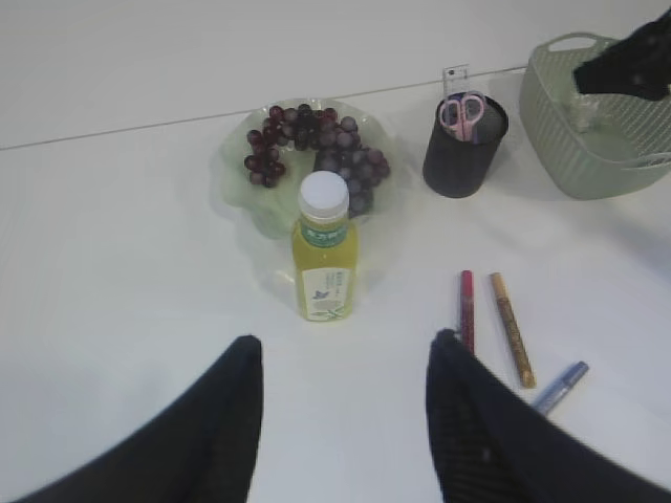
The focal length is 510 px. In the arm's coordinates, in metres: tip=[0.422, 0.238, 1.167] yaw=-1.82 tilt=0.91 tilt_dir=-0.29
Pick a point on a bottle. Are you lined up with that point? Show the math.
Bottle: pixel (323, 252)
Where the gripper would land if lowered vertically: (315, 499)
Error right in the picture ≈ 0.000 m
Error up in the picture ≈ 0.179 m
Picture right, in the arm's axes = (cos(yaw), sin(yaw)) = (cos(-1.82), sin(-1.82)) = (-0.247, -0.969)
Picture up, in the arm's axes = (-sin(yaw), cos(yaw)) = (0.969, -0.247)
Move = error right · picture right + error up · picture up = 0.000 · (-0.247, -0.969) + 0.179 · (0.969, -0.247) = (0.173, -0.044) m
New position = tip + move = (0.422, 0.238) + (0.173, -0.044) = (0.595, 0.194) m
Distance to move = √(0.173² + (-0.044)²) = 0.179 m
Lined up (within 0.02 m)? 0.179 ≥ 0.02, so no
